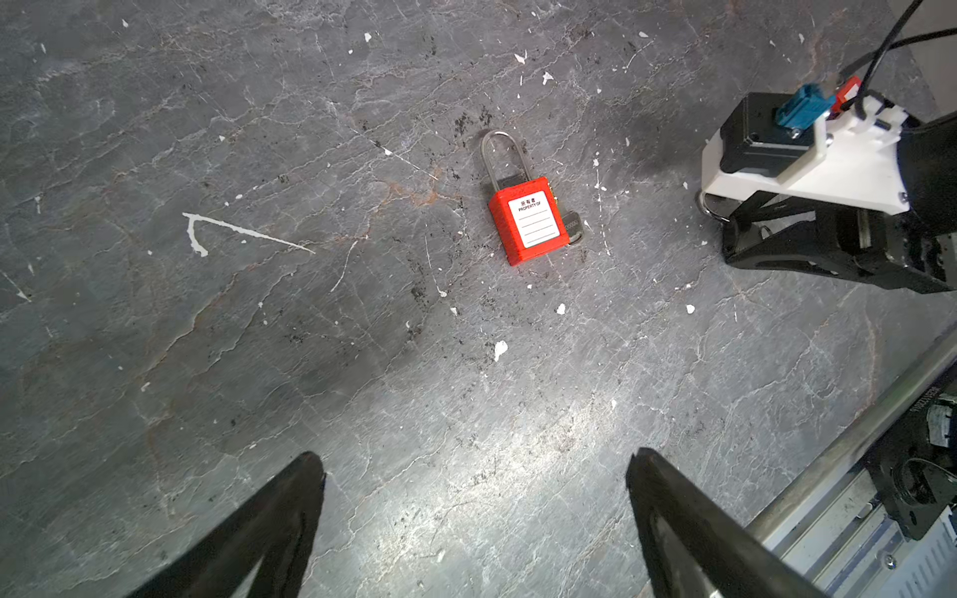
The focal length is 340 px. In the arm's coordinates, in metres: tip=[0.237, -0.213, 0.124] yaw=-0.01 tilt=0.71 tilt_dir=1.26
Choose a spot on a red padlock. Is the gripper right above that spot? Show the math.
Red padlock: pixel (528, 223)
Spot straight below the gripper: (428, 414)
Error right in the image ~ 0.060 m
Error up in the image ~ 0.110 m
Image right, in the arm's axes = (cos(yaw), sin(yaw)) = (cos(-0.01), sin(-0.01)) = (1.000, -0.010)
Image up, in the arm's axes = (-sin(yaw), cos(yaw)) = (0.010, 1.000)
Move = error right * image right + error up * image up = 0.060 * (1.000, -0.010) + 0.110 * (0.010, 1.000) = (0.061, 0.109) m
Goal = tip + move = (0.237, -0.213) + (0.061, 0.109) = (0.298, -0.104) m
Length of the move = sqrt(0.061**2 + 0.109**2) = 0.125 m
Lined up (within 0.02 m)? 0.125 >= 0.02, so no
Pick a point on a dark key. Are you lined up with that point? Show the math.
Dark key: pixel (572, 227)
Spot straight below the gripper: (428, 414)
Error right in the image ~ 0.102 m
Error up in the image ~ 0.117 m
Image right, in the arm's axes = (cos(yaw), sin(yaw)) = (cos(-0.01), sin(-0.01)) = (1.000, -0.010)
Image up, in the arm's axes = (-sin(yaw), cos(yaw)) = (0.010, 1.000)
Move = error right * image right + error up * image up = 0.102 * (1.000, -0.010) + 0.117 * (0.010, 1.000) = (0.103, 0.116) m
Goal = tip + move = (0.237, -0.213) + (0.103, 0.116) = (0.340, -0.097) m
Length of the move = sqrt(0.103**2 + 0.116**2) = 0.155 m
Lined up (within 0.02 m)? 0.155 >= 0.02, so no
